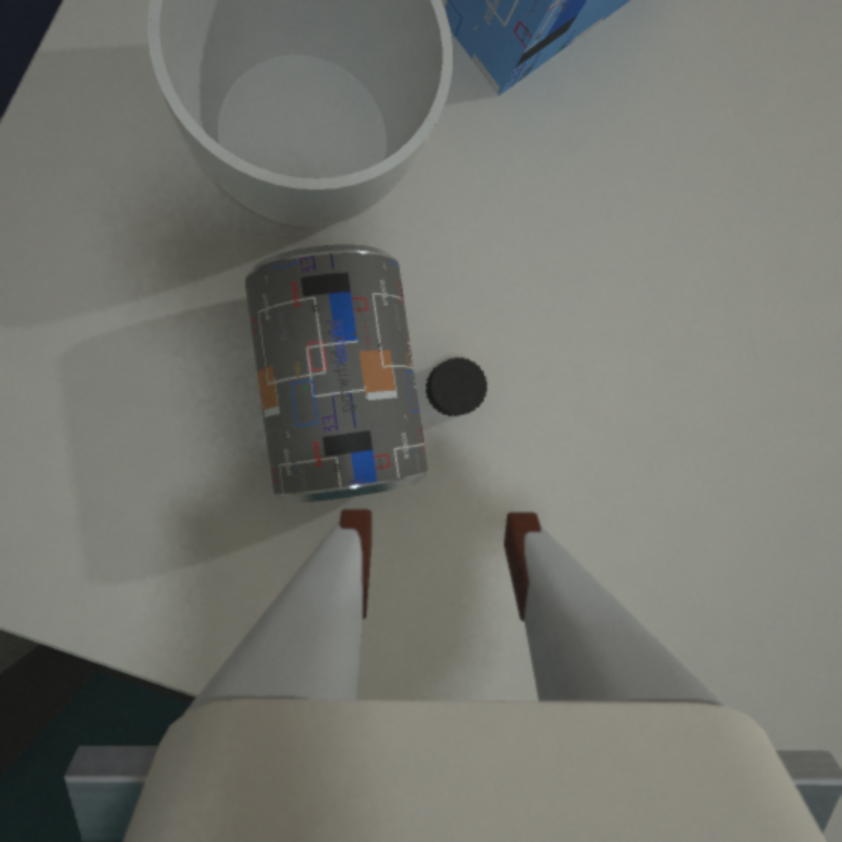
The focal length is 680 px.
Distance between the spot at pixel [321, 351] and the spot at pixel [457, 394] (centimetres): 9.4
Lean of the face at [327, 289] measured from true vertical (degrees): 87
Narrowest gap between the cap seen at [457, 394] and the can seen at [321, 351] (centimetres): 1.6
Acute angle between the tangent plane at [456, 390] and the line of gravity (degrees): 90
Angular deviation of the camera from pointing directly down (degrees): 11
